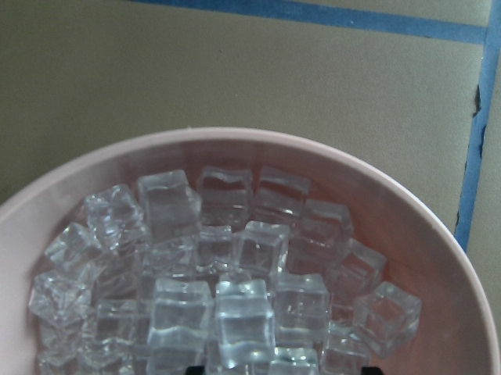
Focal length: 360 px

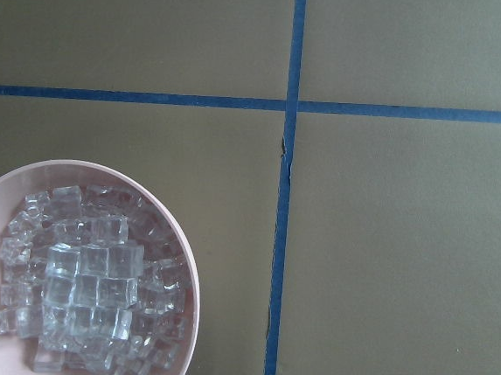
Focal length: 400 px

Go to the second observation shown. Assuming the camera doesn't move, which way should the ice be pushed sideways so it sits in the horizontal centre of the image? right
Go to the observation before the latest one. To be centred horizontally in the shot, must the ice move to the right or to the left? left
